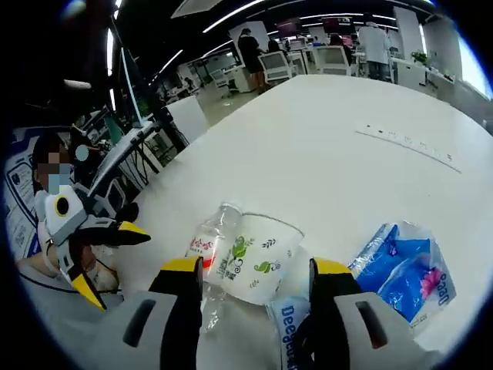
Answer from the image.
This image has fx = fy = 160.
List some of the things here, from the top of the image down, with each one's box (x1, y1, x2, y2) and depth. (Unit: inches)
1. white office chair: [258, 51, 297, 83], 80.7 in
2. white office chair: [210, 69, 230, 97], 144.7 in
3. clear plastic bottle: [186, 203, 242, 285], 6.4 in
4. white paper cup: [222, 214, 304, 304], 5.2 in
5. white blue packet: [266, 297, 310, 370], 4.6 in

